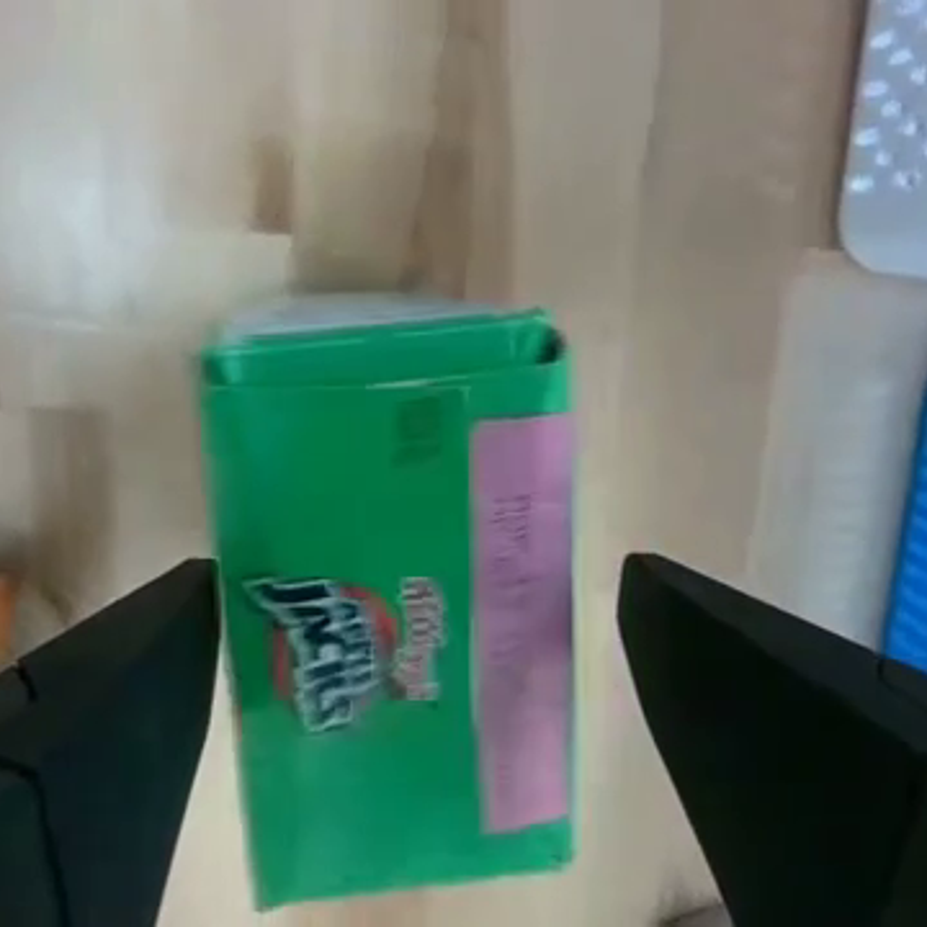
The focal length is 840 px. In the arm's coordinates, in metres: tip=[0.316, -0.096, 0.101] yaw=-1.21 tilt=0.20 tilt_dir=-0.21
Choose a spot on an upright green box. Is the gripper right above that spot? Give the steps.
Upright green box: at (379, 619)
Where the gripper would land: (442, 599)
Error right in the image ≈ -0.010 m
Error up in the image ≈ 0.003 m
Image right, in the arm's axes = (cos(yaw), sin(yaw)) = (cos(-1.21), sin(-1.21)) = (0.353, -0.936)
Image up, in the arm's axes = (-sin(yaw), cos(yaw)) = (0.936, 0.353)
Move = error right × image right + error up × image up = -0.010 × (0.353, -0.936) + 0.003 × (0.936, 0.353) = (-0.001, 0.010) m
Goal = tip + move = (0.316, -0.096) + (-0.001, 0.010) = (0.315, -0.086) m
Length of the move = √((-0.001)² + 0.010²) = 0.010 m
Lined up (within 0.02 m)? 0.010 < 0.02, so yes
